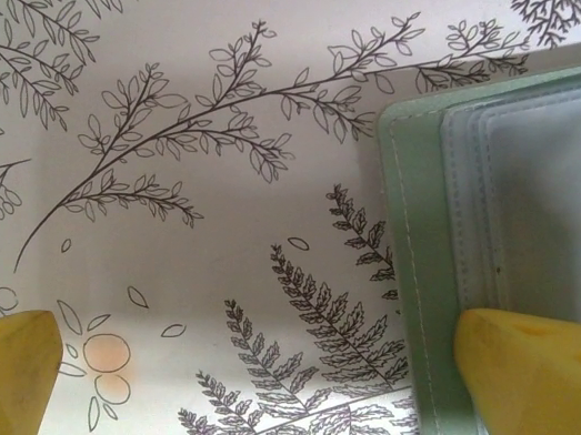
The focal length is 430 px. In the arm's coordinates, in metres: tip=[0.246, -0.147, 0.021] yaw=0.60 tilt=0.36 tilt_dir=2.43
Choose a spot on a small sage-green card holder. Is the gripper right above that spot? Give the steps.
Small sage-green card holder: pixel (499, 169)
Going straight down, the gripper lands at: (276, 308)
Offset right in the picture ≈ 0.046 m
Offset up in the picture ≈ 0.034 m
Picture right, in the arm's axes = (cos(yaw), sin(yaw)) = (cos(0.60), sin(0.60)) = (0.825, 0.565)
Picture up, in the arm's axes = (-sin(yaw), cos(yaw)) = (-0.565, 0.825)
Move = offset right * picture right + offset up * picture up = 0.046 * (0.825, 0.565) + 0.034 * (-0.565, 0.825) = (0.019, 0.054) m
Goal = tip + move = (0.246, -0.147) + (0.019, 0.054) = (0.265, -0.093) m
Length of the move = sqrt(0.019^2 + 0.054^2) = 0.057 m
Lined up (within 0.02 m)? 0.057 >= 0.02, so no
